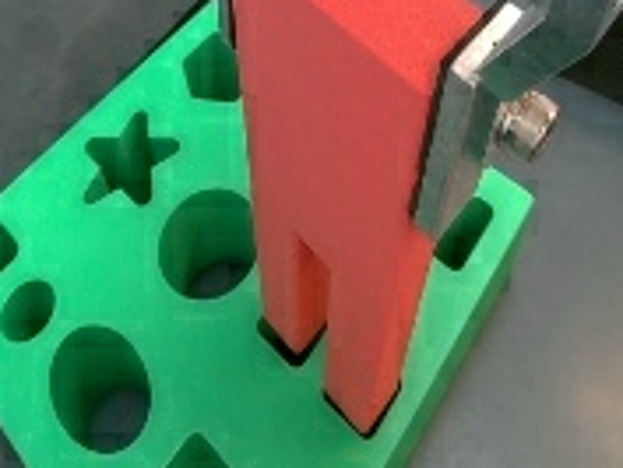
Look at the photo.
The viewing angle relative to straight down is 36 deg.
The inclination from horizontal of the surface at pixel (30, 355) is 1 deg.
